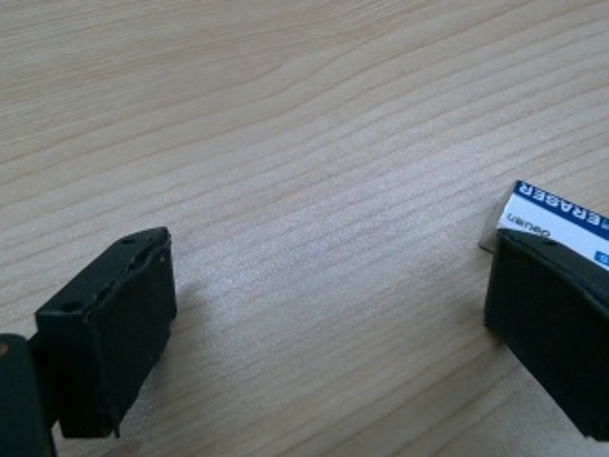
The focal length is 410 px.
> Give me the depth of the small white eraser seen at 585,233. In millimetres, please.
103 mm
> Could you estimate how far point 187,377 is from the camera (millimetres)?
95 mm
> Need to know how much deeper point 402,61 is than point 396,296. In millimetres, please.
41 mm
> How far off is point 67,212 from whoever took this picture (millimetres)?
114 mm
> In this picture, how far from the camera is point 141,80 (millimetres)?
139 mm
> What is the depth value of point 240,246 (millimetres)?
111 mm
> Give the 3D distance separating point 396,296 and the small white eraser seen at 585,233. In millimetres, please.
48 mm
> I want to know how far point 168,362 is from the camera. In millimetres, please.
96 mm
